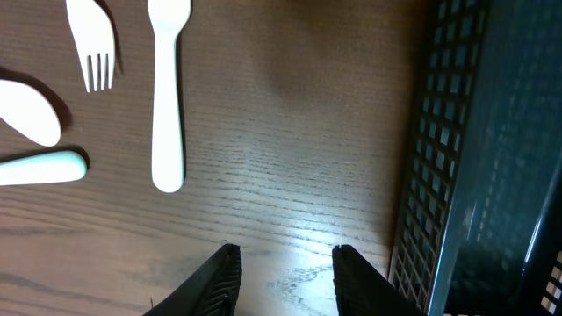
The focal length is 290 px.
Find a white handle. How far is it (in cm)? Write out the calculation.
Location: (55, 167)
Edges: (41, 154), (44, 182)
Size in the image = √((44 - 41)² + (182 - 154)²) = 28 px
Actual size ≈ 2.0 cm
Depth = focal length × actual size / size in the image = 290 × 2.0 / 28 = 20.7 cm
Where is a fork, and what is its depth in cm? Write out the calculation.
Location: (89, 18)
Edges: (76, 47), (114, 37)
Size in the image = √((114 - 76)² + (47 - 37)²) = 39 px
Actual size ≈ 2.5 cm
Depth = focal length × actual size / size in the image = 290 × 2.5 / 39 = 18.6 cm
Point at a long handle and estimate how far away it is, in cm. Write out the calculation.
Location: (167, 150)
Edges: (167, 38), (167, 191)
Size in the image = 191 - 38 = 153 px
Actual size ≈ 10.3 cm
Depth = focal length × actual size / size in the image = 290 × 10.3 / 153 = 19.5 cm
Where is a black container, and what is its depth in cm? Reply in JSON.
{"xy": [479, 246], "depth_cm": 20.9}
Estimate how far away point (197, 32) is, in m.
0.178
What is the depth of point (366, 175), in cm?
20.1
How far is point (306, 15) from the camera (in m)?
0.172
